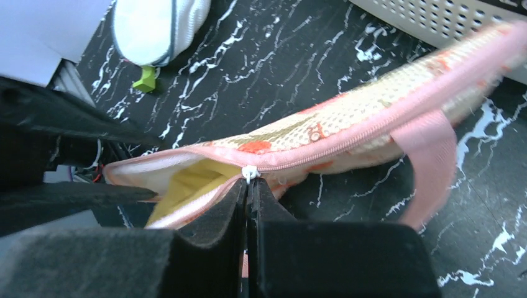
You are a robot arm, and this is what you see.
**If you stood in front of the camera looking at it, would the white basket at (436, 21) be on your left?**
yes

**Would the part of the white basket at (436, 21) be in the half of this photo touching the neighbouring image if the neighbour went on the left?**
no

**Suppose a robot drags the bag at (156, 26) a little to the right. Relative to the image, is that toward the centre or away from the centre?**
toward the centre

